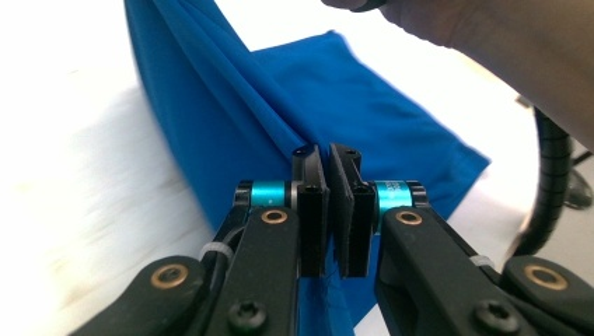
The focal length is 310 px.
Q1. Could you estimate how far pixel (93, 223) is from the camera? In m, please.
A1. From where the picture was taken, pixel (93, 223) is about 0.158 meters away.

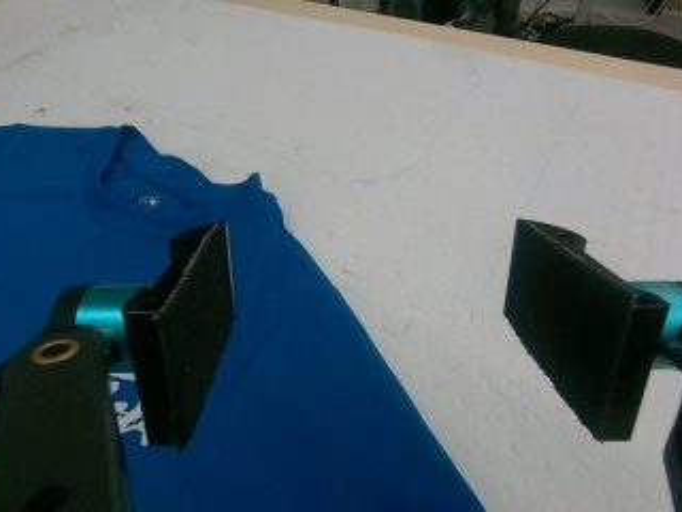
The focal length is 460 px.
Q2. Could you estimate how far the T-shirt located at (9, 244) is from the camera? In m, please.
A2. From where the picture was taken, the T-shirt located at (9, 244) is about 0.254 meters away.

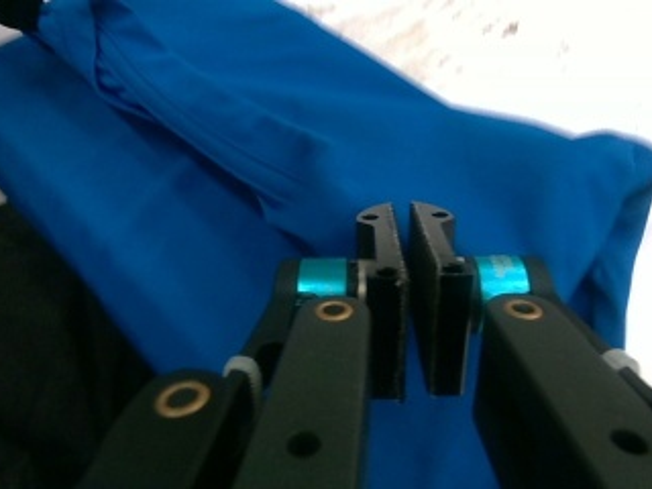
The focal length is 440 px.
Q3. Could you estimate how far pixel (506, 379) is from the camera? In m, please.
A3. From where the picture was taken, pixel (506, 379) is about 0.064 meters away.

